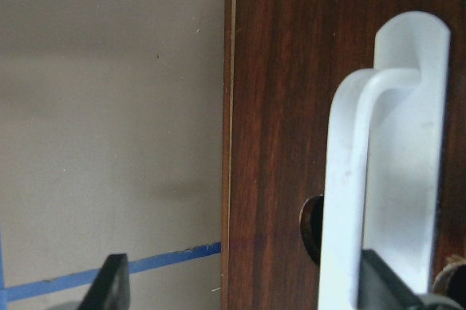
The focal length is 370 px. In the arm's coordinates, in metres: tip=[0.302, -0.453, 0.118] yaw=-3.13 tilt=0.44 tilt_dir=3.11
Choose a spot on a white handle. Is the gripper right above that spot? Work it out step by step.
White handle: at (354, 170)
Spot straight below the gripper: (156, 185)
Offset right in the image ≈ 0.023 m
Offset up in the image ≈ 0.045 m
Image right, in the arm's axes = (cos(yaw), sin(yaw)) = (cos(-3.13), sin(-3.13)) = (-1.000, -0.012)
Image up, in the arm's axes = (-sin(yaw), cos(yaw)) = (0.012, -1.000)
Move = offset right × image right + offset up × image up = 0.023 × (-1.000, -0.012) + 0.045 × (0.012, -1.000) = (-0.022, -0.045) m
New position = tip + move = (0.302, -0.453) + (-0.022, -0.045) = (0.280, -0.498) m
Distance to move = √((-0.022)² + (-0.045)²) = 0.050 m
Lined up (within 0.02 m)? 0.050 ≥ 0.02, so no
